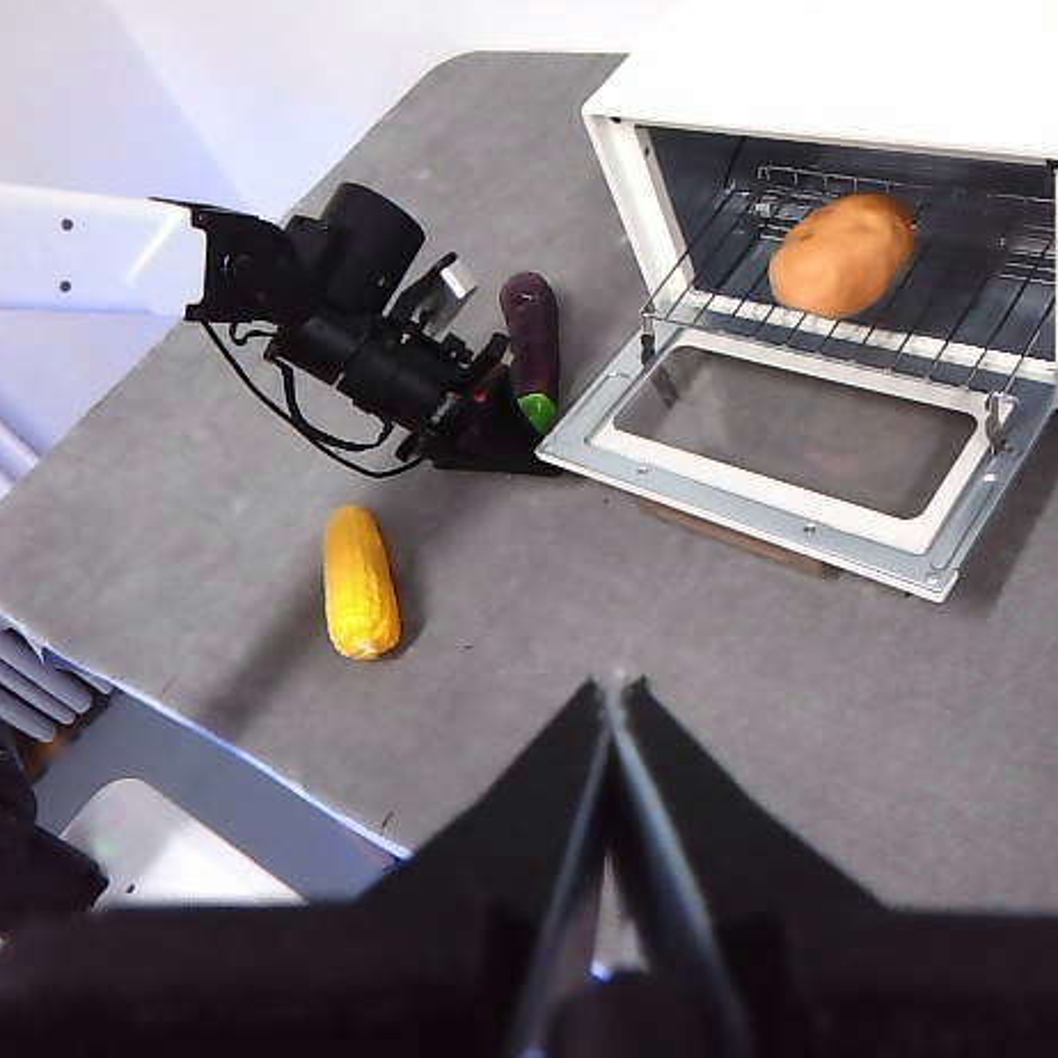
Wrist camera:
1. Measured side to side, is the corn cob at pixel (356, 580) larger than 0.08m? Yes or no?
No
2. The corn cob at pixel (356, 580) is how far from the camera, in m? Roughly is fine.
0.68m
